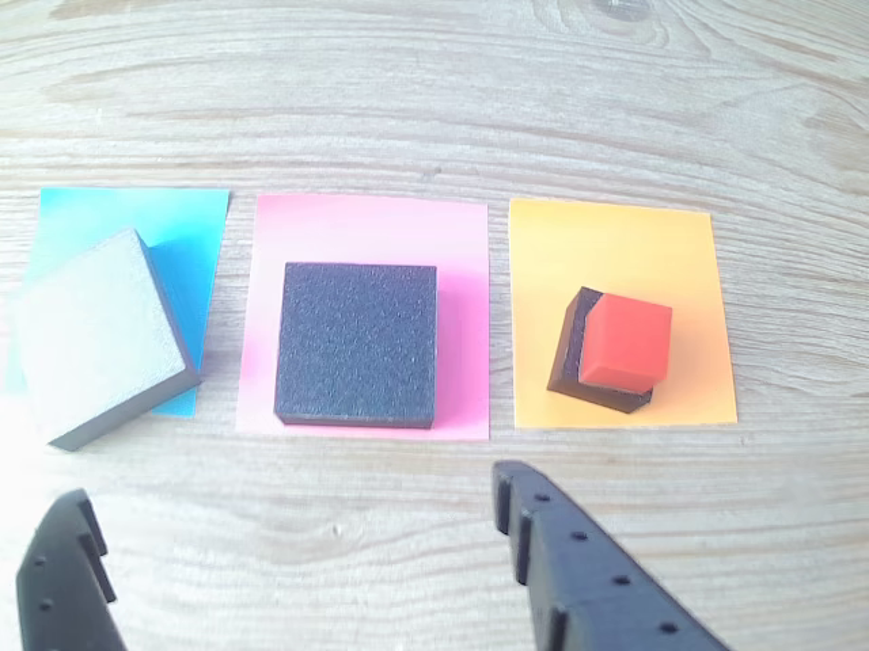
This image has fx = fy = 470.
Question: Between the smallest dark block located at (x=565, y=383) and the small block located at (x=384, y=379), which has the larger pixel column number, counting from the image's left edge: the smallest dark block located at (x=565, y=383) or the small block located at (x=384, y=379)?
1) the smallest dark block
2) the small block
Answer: 1

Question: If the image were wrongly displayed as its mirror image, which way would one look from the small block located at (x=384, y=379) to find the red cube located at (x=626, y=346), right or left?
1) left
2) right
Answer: 1

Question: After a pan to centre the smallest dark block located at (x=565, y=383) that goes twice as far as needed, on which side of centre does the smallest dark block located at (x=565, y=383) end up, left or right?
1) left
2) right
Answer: 1

